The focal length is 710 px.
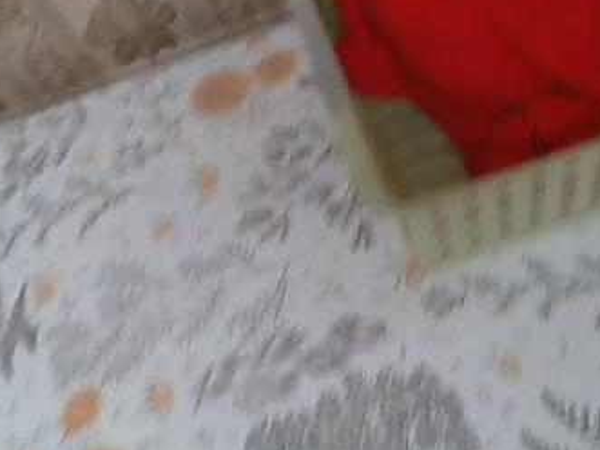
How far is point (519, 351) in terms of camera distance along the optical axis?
336 mm

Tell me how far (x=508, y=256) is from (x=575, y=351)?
55 millimetres

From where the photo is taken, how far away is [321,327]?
368 mm

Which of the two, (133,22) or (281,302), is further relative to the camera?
(133,22)

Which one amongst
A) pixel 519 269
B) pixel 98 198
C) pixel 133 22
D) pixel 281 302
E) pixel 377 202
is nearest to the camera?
pixel 377 202

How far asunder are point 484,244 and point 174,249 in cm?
17.6

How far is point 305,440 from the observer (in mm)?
344

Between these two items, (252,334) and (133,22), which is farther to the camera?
(133,22)

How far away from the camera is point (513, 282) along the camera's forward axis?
0.35m

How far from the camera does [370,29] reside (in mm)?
394

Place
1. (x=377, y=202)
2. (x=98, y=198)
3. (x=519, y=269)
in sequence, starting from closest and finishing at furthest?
1. (x=377, y=202)
2. (x=519, y=269)
3. (x=98, y=198)

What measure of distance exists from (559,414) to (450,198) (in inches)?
4.27

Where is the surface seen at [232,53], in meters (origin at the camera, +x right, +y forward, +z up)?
(-0.046, 0.480, 0.118)

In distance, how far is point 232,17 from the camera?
0.50 m

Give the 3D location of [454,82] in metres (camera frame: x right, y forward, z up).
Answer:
(0.081, 0.369, 0.075)

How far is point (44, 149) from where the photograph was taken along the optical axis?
0.48 metres

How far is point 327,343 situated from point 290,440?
1.92 inches

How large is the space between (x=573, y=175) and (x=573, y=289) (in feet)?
0.21

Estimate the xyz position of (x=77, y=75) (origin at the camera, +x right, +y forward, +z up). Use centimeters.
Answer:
(-16.5, 51.5, 11.1)

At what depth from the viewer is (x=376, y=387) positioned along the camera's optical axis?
346mm

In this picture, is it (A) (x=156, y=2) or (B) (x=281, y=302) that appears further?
(A) (x=156, y=2)

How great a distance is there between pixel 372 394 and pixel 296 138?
16.1cm

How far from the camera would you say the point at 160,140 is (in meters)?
0.46
